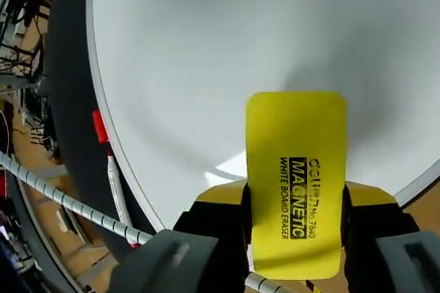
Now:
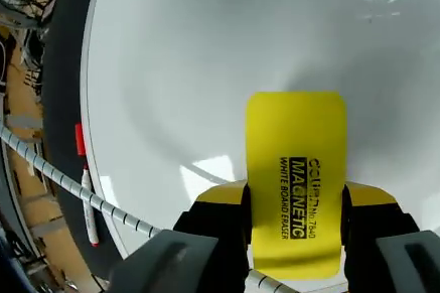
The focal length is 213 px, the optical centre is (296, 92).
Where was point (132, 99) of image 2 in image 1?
[149, 55]
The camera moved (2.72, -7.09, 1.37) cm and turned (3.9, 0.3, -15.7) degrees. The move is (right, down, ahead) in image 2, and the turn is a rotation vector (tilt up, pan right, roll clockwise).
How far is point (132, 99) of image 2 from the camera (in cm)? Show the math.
Match in image 1: (149, 55)
Lens distortion: too large to triangulate
Estimated depth ≈ 16.5 cm
